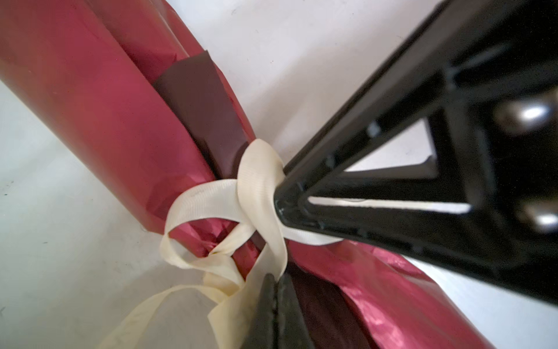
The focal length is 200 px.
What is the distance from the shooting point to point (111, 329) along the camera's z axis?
0.125 m

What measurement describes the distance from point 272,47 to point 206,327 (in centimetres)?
23.4

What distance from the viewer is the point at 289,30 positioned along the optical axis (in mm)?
214

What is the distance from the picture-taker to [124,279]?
134 millimetres

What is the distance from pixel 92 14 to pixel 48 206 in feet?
0.460

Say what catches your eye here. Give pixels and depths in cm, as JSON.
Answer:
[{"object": "cream ribbon", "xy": [256, 186], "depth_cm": 9.1}]

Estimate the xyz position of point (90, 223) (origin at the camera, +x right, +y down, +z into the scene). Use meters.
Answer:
(-0.140, 0.034, 0.145)

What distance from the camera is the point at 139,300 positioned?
0.130 m

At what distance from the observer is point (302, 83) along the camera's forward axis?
19.0 cm

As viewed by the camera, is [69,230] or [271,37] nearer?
[69,230]

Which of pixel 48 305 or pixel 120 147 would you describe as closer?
pixel 120 147

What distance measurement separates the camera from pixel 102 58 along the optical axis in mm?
89

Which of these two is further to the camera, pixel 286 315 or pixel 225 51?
pixel 225 51

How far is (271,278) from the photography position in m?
0.087

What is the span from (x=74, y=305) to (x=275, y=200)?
15.6 cm

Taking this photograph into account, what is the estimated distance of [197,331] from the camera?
126 millimetres

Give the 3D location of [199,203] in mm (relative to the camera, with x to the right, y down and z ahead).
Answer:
(-38, 13, 95)

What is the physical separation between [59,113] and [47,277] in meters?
0.119
